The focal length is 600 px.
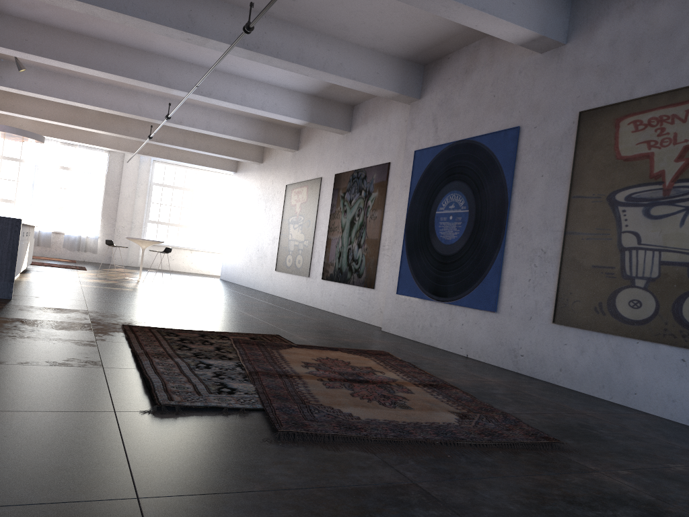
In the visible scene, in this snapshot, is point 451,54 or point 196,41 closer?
point 196,41

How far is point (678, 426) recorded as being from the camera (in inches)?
176

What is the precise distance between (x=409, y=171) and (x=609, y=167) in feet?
12.2

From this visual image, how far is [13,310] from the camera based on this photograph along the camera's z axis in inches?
242

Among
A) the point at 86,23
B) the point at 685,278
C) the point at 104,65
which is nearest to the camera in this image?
the point at 685,278

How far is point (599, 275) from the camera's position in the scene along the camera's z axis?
5.46 m

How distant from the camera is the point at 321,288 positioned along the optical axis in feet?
38.8

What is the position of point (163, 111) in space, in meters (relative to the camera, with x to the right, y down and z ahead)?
(-4.38, -3.40, 12.64)

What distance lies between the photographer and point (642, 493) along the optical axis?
277 cm

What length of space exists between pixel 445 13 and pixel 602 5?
154 centimetres

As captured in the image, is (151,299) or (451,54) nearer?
(451,54)

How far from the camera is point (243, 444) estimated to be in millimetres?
2746

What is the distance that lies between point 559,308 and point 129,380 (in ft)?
13.1

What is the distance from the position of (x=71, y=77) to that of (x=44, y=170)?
8561mm

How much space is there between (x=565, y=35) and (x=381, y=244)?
178 inches

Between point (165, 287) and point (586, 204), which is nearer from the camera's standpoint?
point (586, 204)

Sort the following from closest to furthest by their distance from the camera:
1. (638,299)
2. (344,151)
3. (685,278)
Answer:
(685,278), (638,299), (344,151)

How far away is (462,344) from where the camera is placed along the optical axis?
7200 millimetres

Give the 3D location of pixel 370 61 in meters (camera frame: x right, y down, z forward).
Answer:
(0.00, -2.95, 8.38)

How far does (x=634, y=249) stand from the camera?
203 inches

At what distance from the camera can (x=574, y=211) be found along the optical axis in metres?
5.82

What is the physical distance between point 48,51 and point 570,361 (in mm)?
8716

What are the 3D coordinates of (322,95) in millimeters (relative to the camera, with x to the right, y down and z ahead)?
(-873, -3243, 10966)
